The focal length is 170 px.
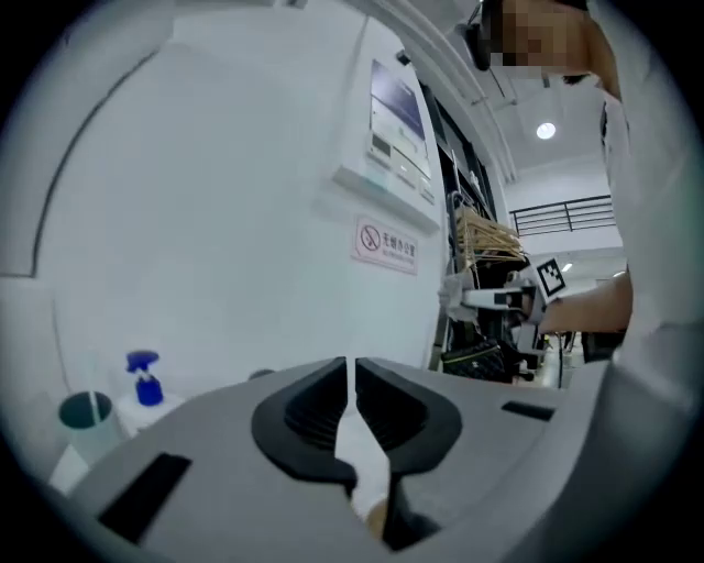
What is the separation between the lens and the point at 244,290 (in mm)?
249

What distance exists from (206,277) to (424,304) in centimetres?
57.8

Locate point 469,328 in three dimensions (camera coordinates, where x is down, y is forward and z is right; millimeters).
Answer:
(169, 496, 412)

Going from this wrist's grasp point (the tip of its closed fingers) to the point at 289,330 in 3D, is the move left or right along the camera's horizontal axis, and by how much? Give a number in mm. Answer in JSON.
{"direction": "left", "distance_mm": 120}

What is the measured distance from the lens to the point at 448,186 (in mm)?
1475

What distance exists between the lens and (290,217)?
298 millimetres

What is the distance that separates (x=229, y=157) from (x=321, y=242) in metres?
0.25

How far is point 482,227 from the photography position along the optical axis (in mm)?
602

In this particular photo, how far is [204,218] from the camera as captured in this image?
0.685 ft

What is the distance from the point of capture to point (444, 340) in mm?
504

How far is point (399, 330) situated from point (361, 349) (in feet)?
0.46

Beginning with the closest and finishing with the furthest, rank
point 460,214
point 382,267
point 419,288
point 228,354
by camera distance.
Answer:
point 228,354 → point 382,267 → point 419,288 → point 460,214

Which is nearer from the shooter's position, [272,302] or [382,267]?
[272,302]

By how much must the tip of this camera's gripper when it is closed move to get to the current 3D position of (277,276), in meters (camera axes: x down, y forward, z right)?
(-0.059, 0.172, -0.138)

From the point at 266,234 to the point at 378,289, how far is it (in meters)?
0.29

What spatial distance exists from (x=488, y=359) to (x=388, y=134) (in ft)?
2.50

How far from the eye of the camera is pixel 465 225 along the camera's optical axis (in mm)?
649

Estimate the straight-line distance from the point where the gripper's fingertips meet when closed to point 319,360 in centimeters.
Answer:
24.5

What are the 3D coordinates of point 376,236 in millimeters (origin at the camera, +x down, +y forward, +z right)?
(-112, 422, 67)

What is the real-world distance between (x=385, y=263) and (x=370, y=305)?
0.396 feet

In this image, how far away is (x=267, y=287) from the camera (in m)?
0.27

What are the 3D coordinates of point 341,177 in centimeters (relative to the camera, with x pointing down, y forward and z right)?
(-23.7, 34.8, -2.2)

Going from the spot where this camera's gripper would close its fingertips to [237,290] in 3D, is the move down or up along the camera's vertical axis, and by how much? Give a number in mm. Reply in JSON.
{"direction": "up", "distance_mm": 35}

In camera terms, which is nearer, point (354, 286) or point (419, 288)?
point (354, 286)

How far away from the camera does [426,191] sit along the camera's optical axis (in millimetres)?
491

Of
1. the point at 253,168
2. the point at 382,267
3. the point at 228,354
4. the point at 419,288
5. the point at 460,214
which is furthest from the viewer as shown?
the point at 460,214

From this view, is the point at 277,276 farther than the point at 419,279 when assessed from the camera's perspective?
No
